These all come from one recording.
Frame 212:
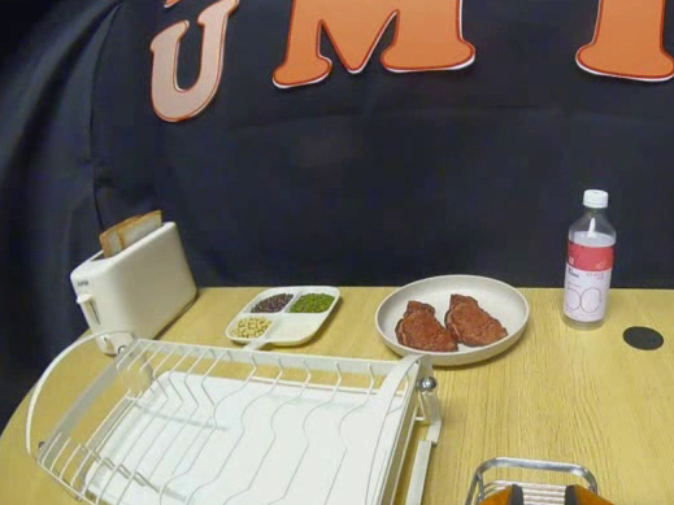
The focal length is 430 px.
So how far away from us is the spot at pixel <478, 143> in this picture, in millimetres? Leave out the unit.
589
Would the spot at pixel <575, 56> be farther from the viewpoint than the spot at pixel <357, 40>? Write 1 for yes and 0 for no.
0
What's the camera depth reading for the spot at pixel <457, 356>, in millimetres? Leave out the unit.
409
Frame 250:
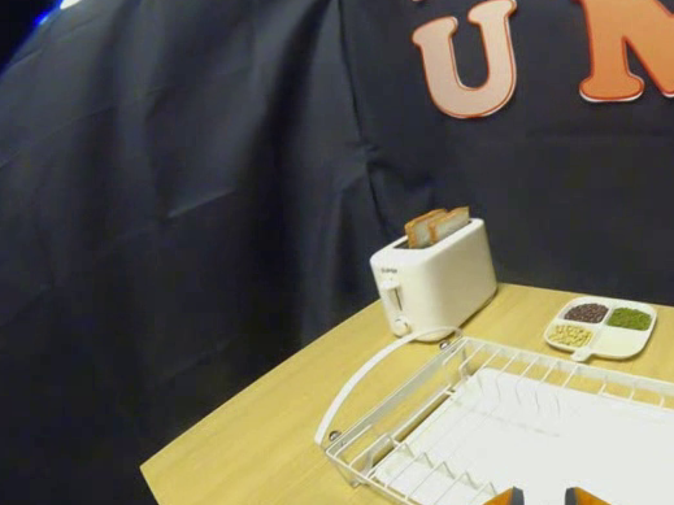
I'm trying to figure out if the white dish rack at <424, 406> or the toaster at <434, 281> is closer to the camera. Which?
white dish rack
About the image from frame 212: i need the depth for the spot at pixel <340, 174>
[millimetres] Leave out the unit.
711
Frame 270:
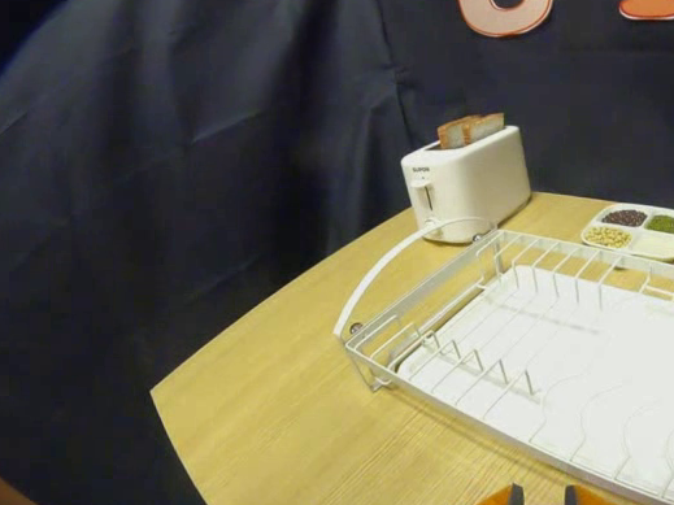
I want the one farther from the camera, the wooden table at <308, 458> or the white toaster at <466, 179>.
white toaster
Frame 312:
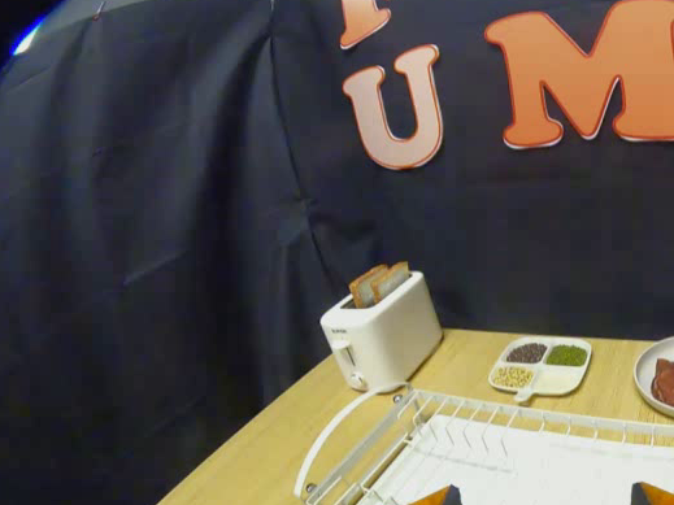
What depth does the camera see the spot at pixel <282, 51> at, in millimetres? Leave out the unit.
1015
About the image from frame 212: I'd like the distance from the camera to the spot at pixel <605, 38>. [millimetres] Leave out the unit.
440
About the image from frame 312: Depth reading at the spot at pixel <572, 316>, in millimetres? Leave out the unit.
713
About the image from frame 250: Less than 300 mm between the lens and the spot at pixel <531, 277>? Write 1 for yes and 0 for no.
0
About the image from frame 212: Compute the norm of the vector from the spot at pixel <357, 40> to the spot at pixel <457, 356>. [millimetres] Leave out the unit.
557
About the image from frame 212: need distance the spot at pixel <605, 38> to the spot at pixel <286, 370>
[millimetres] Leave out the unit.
630
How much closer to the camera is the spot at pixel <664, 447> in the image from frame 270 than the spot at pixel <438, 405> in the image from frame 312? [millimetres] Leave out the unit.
355
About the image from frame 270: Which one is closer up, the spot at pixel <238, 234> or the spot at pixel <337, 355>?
spot at pixel <337, 355>
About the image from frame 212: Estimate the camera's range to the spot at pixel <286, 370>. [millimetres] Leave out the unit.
457
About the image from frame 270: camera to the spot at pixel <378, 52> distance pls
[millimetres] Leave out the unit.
954
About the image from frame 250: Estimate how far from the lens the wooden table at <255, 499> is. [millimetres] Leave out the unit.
404
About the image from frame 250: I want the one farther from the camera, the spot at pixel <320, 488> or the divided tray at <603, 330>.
divided tray at <603, 330>
